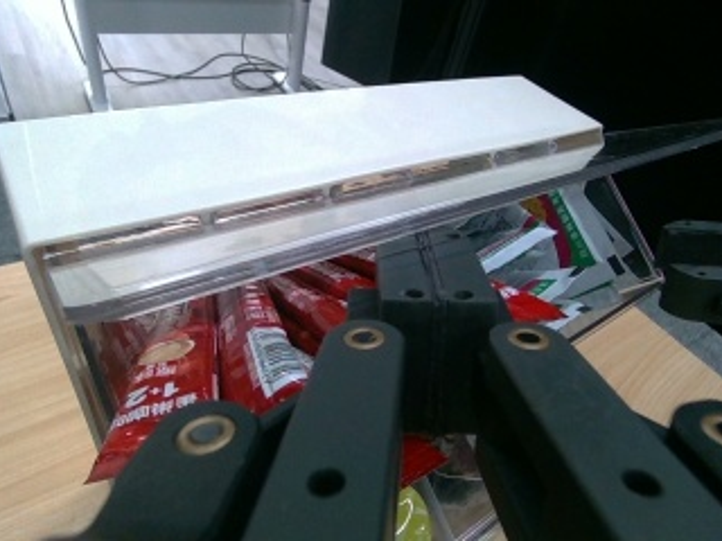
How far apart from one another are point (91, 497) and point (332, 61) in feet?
6.612

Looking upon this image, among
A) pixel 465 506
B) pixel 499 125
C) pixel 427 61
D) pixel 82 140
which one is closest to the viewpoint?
pixel 82 140

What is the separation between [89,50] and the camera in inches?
63.17

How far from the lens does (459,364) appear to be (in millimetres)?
89

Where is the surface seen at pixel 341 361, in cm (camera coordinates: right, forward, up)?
(-0.3, 7.2, -1.3)

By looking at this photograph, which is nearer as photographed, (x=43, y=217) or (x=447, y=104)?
(x=43, y=217)

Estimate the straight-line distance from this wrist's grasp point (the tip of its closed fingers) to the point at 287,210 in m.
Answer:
0.072

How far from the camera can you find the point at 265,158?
0.589 ft

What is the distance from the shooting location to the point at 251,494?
0.187 ft

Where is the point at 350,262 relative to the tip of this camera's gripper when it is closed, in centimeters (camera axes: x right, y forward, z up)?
(-1.4, 10.4, -0.1)

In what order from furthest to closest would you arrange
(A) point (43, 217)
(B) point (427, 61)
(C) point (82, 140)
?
(B) point (427, 61) → (C) point (82, 140) → (A) point (43, 217)

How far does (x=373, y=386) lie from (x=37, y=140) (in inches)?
5.99

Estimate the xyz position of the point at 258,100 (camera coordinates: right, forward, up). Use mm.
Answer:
(-43, 208, 72)

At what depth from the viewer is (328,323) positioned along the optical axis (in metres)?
0.158

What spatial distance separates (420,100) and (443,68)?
150.5 cm

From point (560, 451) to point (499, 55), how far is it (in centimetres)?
166.8

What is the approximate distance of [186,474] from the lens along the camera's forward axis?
0.176 feet

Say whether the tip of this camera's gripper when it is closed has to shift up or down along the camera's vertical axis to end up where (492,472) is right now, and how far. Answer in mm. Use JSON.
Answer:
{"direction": "down", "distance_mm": 36}

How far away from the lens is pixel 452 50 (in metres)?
1.557

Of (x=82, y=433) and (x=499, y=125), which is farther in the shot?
(x=82, y=433)

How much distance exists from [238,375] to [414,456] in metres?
0.056

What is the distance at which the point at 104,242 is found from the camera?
5.51 inches

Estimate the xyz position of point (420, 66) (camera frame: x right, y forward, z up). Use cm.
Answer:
(20.6, 166.5, 69.9)

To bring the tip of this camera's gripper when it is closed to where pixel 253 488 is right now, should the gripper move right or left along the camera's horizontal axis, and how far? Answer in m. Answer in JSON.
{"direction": "left", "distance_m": 0.023}

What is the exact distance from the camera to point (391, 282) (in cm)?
9.5

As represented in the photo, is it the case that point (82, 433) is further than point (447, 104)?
Yes

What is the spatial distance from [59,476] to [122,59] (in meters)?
2.164
